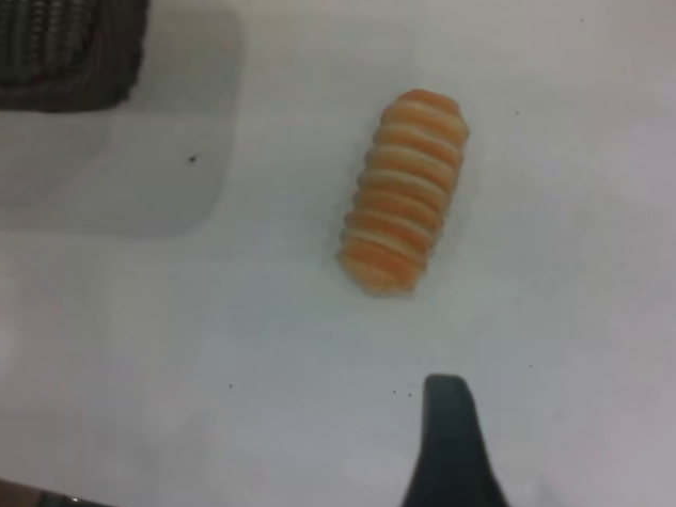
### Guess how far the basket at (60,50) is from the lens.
Approximately 46.8 cm

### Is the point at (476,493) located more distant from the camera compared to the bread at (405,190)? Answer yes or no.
No

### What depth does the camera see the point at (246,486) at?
Approximately 40.1 cm

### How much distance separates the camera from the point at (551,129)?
Approximately 47.2 cm

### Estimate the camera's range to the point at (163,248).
Approximately 46.4 cm

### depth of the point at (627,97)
Approximately 47.6 cm

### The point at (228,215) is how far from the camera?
Approximately 46.9 cm

